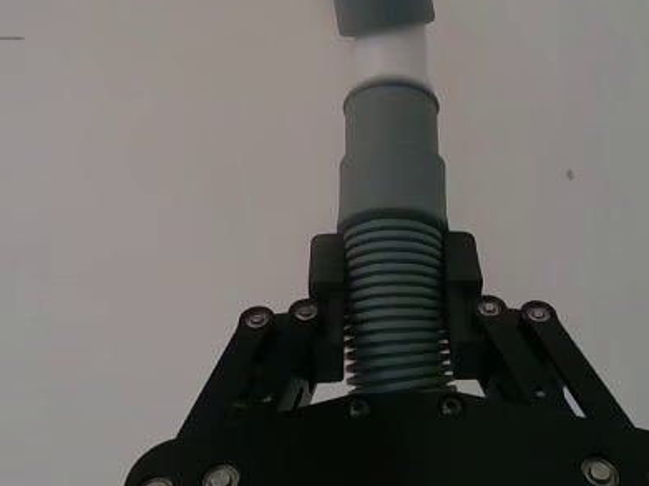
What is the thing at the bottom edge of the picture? A black robot gripper
Tell me how far into the scene the ribbed hose at [394, 297] sits, measured from the camera. 170mm.
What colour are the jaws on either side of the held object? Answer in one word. Black
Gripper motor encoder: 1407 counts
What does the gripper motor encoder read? 1407 counts
Out of the surface at [377, 146] and the surface at [493, 95], which is closer in? The surface at [377, 146].
What's the length of the vector from the surface at [322, 365] to the ribbed hose at [394, 297]? 25mm.
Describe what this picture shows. A black two-jaw gripper holds a grey-green hose with a ribbed section and smooth fittings, seen against a plain pale surface.
